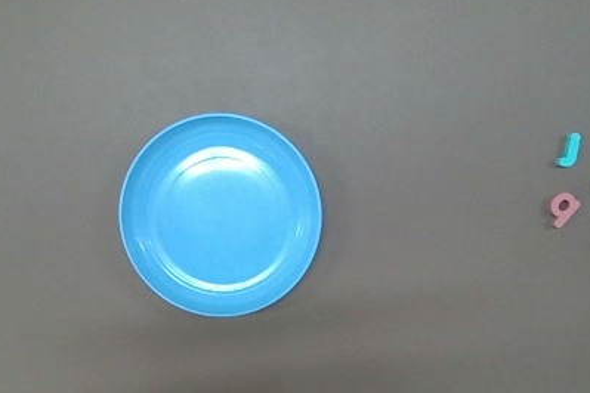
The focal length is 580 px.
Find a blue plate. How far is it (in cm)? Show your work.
Pixel: (221, 200)
Edge pixels: (120, 214), (321, 214)
Size in the image = 321 - 120 = 201 px
Actual size: about 19.7 cm
Depth = focal length * actual size / size in the image = 580 * 19.7 / 201 = 56.8 cm
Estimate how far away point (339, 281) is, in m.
0.589
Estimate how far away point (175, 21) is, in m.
0.549
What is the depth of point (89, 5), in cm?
54.9
